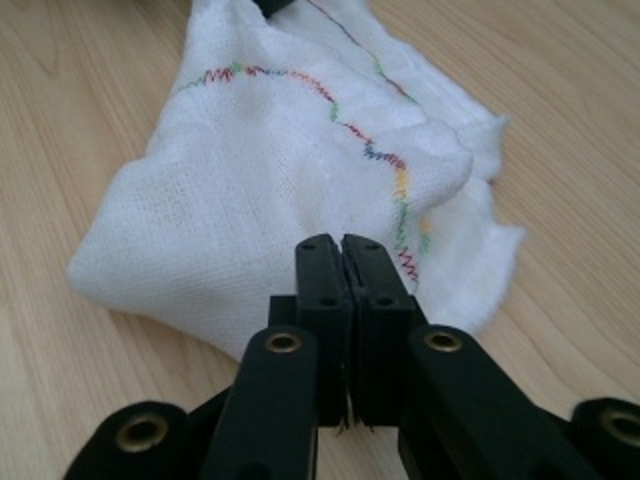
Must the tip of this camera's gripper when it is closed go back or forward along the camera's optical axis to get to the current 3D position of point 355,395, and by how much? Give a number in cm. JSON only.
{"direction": "back", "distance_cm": 3.4}

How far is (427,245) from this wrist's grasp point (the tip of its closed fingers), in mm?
55

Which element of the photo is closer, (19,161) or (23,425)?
(23,425)

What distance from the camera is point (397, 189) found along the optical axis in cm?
13.0

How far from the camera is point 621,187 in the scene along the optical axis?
0.202 meters

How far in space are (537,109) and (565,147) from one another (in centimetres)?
2.5

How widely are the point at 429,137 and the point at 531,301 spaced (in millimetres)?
71

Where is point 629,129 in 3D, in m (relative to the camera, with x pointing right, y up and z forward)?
(0.156, 0.056, 0.225)

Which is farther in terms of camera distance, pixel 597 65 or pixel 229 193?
pixel 597 65

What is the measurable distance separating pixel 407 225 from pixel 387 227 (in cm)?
1.0

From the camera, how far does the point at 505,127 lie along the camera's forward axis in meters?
0.205

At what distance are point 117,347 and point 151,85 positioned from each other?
0.380ft

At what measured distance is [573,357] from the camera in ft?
0.506

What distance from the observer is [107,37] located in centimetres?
19.7

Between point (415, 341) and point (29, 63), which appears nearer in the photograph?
point (415, 341)

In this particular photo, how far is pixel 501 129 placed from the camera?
20.0cm

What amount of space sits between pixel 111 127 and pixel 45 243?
5.6 centimetres

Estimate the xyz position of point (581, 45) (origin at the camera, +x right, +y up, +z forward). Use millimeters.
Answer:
(152, 114, 258)

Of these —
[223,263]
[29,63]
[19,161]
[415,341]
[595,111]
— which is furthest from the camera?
[595,111]

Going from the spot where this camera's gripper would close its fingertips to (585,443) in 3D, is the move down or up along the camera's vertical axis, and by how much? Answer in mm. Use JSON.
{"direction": "down", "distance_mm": 18}

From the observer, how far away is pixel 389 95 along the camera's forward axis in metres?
0.180

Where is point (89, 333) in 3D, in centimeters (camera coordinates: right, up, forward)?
(-7.0, -2.8, 12.9)

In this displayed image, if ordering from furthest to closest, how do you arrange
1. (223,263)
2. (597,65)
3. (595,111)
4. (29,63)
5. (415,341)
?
1. (597,65)
2. (595,111)
3. (29,63)
4. (223,263)
5. (415,341)

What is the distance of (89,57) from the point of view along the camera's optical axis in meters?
0.188

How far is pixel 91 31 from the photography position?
0.197 metres

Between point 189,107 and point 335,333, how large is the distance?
9.2cm

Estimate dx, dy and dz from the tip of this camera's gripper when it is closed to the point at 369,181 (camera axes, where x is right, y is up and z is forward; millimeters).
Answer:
(11, 24, 20)
